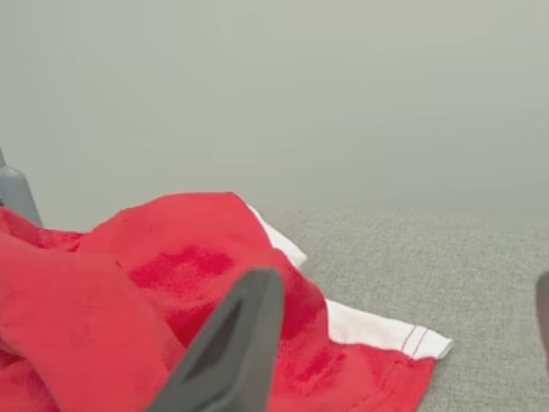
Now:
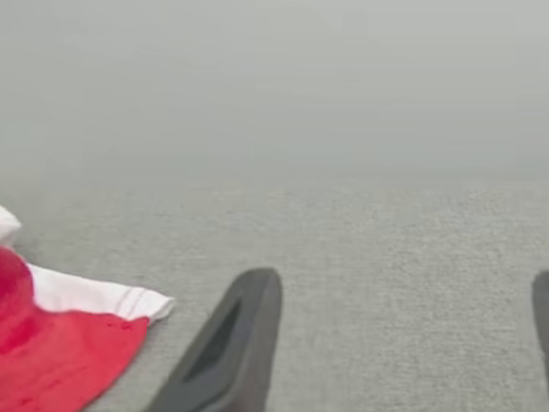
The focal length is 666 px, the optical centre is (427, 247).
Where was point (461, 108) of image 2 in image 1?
out of view
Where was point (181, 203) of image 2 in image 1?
[438, 241]
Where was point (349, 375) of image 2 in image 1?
out of view
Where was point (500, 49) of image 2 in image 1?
out of view
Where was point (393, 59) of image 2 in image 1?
out of view
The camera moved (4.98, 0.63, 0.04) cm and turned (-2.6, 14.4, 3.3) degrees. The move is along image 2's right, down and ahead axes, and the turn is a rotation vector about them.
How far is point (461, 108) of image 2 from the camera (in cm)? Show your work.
Match in image 1: out of view, so can't triangulate
Depth ≈ 70.1 cm
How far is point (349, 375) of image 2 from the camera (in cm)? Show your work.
Match in image 1: out of view, so can't triangulate
Depth ≈ 25.6 cm
